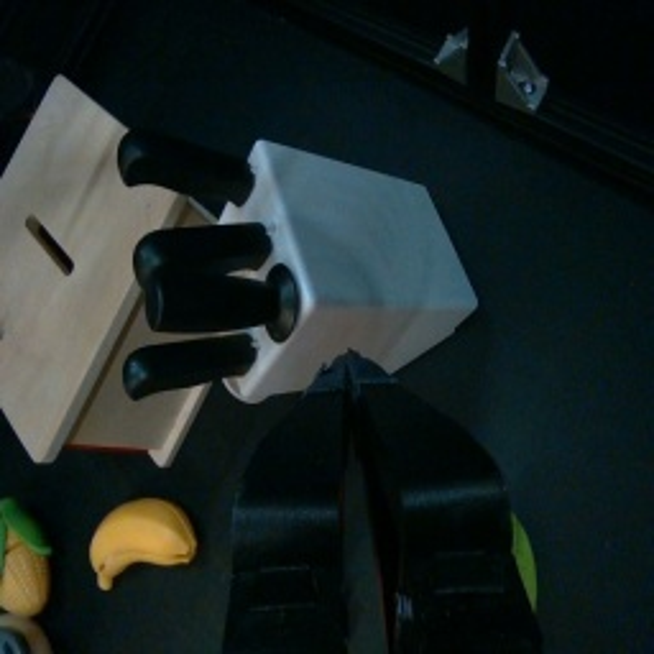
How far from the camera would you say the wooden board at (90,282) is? around 23.3 cm
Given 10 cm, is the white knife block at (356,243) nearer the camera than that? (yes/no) no
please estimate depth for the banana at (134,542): around 28.5 cm
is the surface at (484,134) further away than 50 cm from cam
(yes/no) no
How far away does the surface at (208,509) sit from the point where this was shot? around 30.0 cm
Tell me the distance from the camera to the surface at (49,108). around 28.1 cm
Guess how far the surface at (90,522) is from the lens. around 33.5 cm
